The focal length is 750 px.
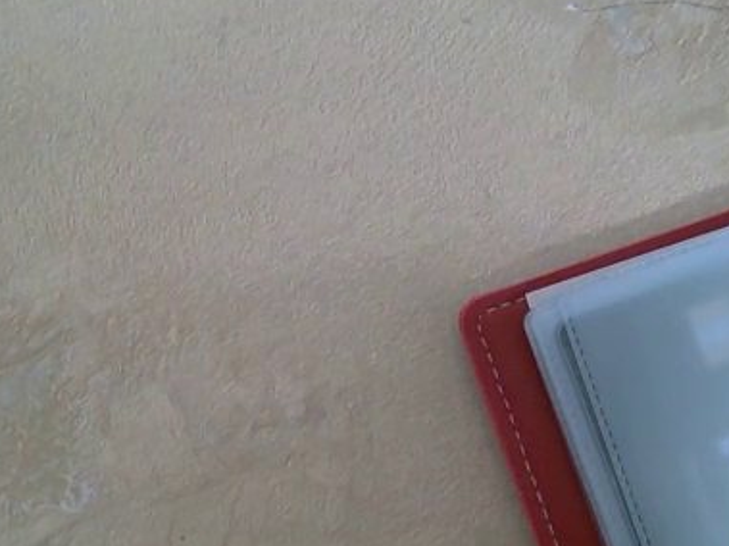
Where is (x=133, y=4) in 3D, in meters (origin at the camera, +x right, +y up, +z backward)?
(-0.048, 0.056, -0.158)

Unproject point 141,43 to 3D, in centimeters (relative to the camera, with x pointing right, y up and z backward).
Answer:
(-4.6, 4.8, -15.7)

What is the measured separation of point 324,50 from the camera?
0.154 m

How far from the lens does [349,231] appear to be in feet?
0.489

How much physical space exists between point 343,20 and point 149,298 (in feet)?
0.226

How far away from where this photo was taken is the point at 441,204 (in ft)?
0.487

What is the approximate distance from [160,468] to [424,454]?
0.052 metres

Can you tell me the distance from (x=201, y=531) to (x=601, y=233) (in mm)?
97

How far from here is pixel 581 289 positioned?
13.4 cm

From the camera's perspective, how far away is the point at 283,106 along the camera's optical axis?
15.3cm

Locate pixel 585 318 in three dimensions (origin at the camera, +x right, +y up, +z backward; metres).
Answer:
(0.039, -0.008, -0.132)

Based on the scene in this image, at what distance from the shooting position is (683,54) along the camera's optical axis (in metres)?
0.149

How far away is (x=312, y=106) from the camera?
153 mm

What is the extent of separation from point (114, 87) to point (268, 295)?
5.5 centimetres

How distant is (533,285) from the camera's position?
5.69 inches

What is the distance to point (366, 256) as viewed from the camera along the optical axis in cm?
14.8

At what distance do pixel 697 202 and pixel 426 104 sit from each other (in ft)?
0.182

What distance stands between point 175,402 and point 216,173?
4.7cm
